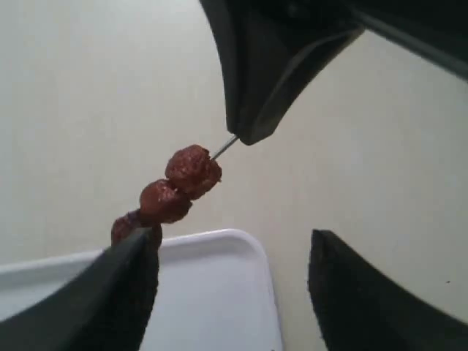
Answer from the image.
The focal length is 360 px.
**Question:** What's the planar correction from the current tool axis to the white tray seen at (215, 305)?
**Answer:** 1.6 cm to the left, then 14.0 cm down

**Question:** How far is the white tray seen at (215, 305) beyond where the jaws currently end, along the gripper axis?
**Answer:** 13.0 cm

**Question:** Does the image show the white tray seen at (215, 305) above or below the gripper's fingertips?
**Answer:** below

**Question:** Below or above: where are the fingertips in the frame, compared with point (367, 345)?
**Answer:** above

